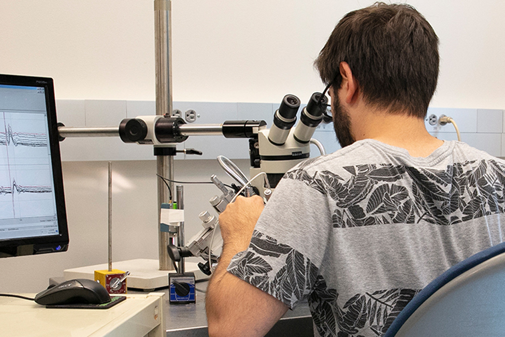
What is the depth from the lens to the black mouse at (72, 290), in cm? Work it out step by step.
Edges: (34, 298), (110, 295)
Real span across the view ~ 13.4 cm
Span in pixels = sqrt((110 - 34)**2 + (298 - 295)**2) = 76 px
Focal length ~ 460 px
Distance = focal length * real span / span in pixels = 460 * 13.4 / 76 = 81.1 cm
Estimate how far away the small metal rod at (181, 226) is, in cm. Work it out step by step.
Edges: (180, 184), (181, 273)
Real span across the view ~ 25.7 cm
Span in pixels = sqrt((181 - 180)**2 + (273 - 184)**2) = 89 px
Distance = focal length * real span / span in pixels = 460 * 25.7 / 89 = 132.8 cm
